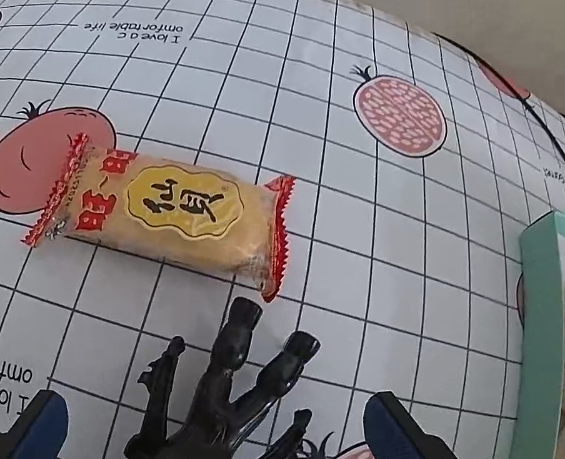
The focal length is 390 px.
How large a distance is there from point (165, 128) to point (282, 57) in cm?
9.1

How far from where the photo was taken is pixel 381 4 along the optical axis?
34.1 centimetres

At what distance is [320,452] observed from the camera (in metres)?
0.131

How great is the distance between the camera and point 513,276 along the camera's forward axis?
19.3 cm

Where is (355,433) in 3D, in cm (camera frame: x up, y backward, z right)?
(-8.0, -13.8, 3.2)

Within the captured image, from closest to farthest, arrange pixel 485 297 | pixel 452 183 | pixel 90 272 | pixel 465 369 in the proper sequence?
pixel 90 272 < pixel 465 369 < pixel 485 297 < pixel 452 183

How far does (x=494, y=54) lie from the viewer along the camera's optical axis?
349mm

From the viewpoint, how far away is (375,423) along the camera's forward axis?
0.324 ft

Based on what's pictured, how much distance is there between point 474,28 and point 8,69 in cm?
41.7

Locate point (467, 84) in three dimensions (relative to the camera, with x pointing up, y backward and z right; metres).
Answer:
(0.117, -0.263, 0.148)

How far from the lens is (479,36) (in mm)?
338

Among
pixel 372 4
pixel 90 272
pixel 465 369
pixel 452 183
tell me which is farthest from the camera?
pixel 372 4

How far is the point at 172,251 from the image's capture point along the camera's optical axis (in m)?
0.128

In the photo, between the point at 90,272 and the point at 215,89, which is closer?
the point at 90,272

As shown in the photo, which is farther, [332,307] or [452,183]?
[452,183]

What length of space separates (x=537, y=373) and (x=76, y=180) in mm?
230

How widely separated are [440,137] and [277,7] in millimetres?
144

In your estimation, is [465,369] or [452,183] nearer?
[465,369]

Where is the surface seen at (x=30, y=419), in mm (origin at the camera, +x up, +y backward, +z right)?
(-46, -72, -62)

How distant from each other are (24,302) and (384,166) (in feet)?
0.605

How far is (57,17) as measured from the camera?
209 mm

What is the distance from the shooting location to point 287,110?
7.91 inches

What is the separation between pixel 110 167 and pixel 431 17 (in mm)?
364
